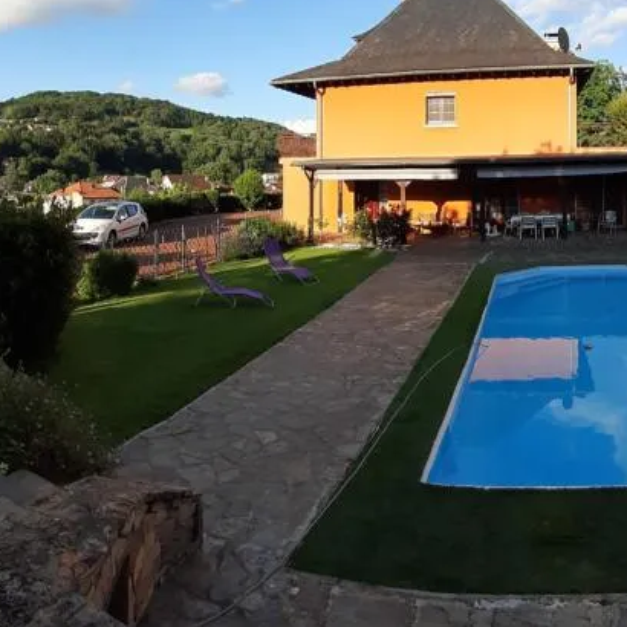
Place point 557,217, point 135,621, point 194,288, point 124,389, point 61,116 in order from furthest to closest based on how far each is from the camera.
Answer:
point 61,116 → point 557,217 → point 194,288 → point 124,389 → point 135,621

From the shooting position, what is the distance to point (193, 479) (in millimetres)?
6137

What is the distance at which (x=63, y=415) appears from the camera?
573 cm

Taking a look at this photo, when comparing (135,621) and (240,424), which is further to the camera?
(240,424)

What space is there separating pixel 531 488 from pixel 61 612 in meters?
4.10

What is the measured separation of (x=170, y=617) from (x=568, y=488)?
3.24 m

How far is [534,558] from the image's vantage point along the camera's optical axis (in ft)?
15.7

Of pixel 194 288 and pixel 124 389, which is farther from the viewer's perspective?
pixel 194 288

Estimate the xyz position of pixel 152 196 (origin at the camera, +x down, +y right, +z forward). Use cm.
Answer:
(-567, -780, 3668)

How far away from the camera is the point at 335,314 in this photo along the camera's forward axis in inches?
510

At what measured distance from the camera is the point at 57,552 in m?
3.37

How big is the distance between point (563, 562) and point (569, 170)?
63.1ft

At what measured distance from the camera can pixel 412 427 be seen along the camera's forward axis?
738 cm

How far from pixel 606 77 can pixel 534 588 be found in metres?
60.2

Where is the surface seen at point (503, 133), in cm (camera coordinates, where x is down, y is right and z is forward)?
(-601, 637, 2505)

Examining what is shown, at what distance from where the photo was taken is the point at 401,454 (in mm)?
6671

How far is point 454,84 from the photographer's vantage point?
25114 mm

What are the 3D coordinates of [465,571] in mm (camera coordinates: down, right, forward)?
(1531, 909, 4668)

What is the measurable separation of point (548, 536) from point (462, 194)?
2221cm

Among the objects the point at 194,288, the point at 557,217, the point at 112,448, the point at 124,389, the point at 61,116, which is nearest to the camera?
the point at 112,448

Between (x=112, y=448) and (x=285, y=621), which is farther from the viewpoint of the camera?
(x=112, y=448)

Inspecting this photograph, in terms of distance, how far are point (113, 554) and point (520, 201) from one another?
24.2 m

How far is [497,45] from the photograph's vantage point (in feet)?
84.0
